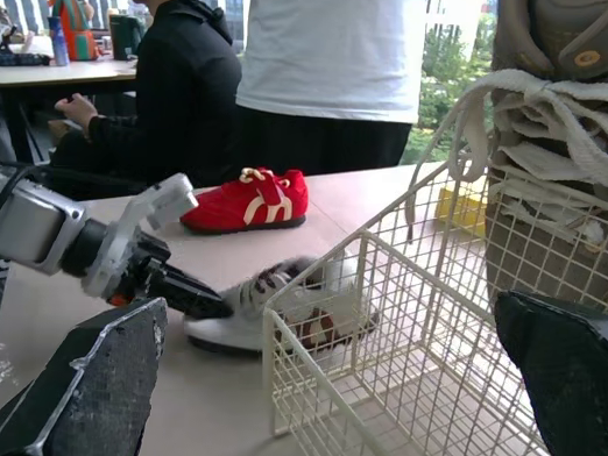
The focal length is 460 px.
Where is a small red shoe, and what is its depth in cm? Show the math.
Position in the image: (263, 200)
Opposite edges: (241, 174), (246, 229)
Size in pixels = sqrt((246 - 241)^2 + (229 - 174)^2) = 55 px
Real size ≈ 6.9 cm
Distance = focal length * real size / size in pixels = 460 * 6.9 / 55 = 57.7 cm
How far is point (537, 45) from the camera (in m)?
0.211
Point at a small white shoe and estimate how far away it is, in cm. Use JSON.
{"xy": [325, 311], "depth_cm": 32.3}
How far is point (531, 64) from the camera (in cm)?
21.3
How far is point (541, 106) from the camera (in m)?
0.208
